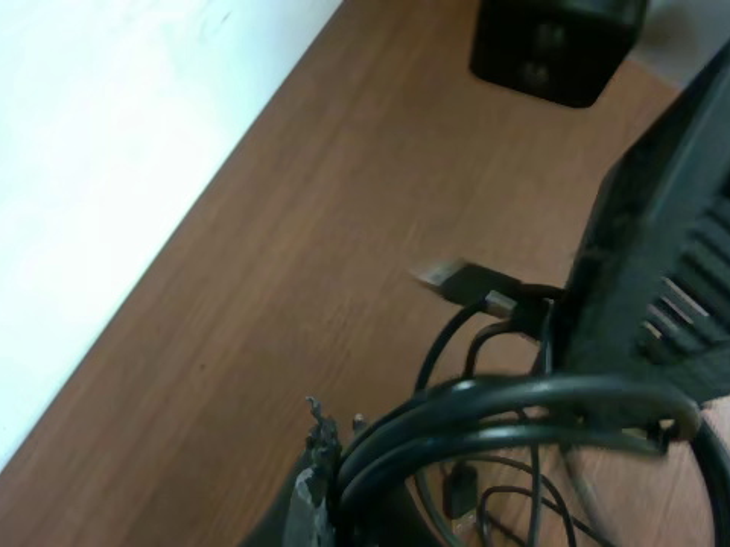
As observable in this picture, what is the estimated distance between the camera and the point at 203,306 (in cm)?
47.1

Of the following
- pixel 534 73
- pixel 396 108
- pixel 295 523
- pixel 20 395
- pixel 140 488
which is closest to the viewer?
pixel 295 523

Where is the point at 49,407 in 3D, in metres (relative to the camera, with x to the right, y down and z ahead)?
(-0.298, 0.127, 0.455)

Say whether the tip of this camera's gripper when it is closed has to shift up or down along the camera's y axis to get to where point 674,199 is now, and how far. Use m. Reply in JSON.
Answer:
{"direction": "up", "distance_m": 0.047}

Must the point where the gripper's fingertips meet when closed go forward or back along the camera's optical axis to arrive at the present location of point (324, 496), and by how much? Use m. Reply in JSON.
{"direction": "back", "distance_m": 0.030}

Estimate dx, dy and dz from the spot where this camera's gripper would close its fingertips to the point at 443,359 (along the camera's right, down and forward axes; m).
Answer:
(0.065, 0.035, 0.302)

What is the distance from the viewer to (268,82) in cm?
58.0

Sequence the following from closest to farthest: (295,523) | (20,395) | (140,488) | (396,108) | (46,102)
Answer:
(295,523), (46,102), (140,488), (20,395), (396,108)

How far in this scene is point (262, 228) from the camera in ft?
1.640

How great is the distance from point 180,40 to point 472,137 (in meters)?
0.295

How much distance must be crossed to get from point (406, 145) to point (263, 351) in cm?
25.3

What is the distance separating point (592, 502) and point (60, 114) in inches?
19.10

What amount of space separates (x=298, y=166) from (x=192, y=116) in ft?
0.389

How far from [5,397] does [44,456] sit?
0.208 ft

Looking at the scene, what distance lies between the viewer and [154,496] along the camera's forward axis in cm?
39.5

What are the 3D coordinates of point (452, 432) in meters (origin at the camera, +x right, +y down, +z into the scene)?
(0.014, 0.026, 0.080)

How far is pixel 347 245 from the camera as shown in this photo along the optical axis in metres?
0.469

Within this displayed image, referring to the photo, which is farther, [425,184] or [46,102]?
[425,184]

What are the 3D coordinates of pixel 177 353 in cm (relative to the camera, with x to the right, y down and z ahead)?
(-17.4, 7.4, 45.4)

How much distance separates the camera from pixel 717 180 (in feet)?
0.289

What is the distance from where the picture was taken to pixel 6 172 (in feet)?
1.190

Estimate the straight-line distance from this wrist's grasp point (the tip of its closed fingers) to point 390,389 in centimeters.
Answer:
30.7

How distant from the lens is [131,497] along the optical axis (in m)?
0.398

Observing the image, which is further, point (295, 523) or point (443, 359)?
point (443, 359)

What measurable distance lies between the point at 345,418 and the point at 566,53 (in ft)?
1.029

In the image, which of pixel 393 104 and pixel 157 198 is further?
pixel 393 104

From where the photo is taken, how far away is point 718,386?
94mm
